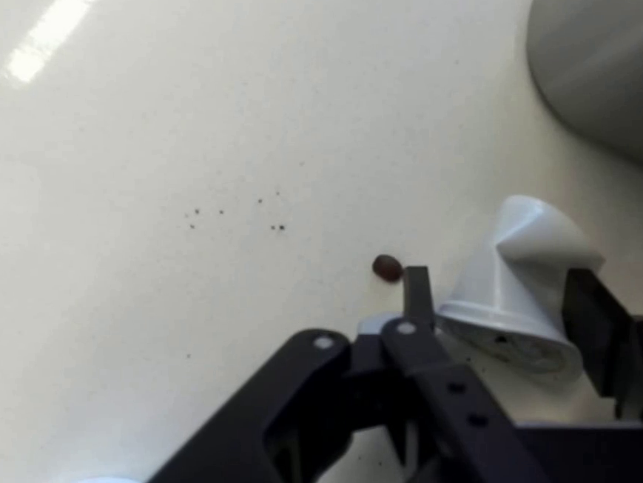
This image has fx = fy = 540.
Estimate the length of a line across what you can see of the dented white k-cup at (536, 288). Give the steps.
Physical size ≈ 4.9 cm
Opposite edges: (498, 359), (573, 222)
Size in pixels = sqrt((573 - 498)^2 + (359 - 222)^2) = 156 px
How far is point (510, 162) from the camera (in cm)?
18.9
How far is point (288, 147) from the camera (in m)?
0.178
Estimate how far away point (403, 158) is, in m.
0.183
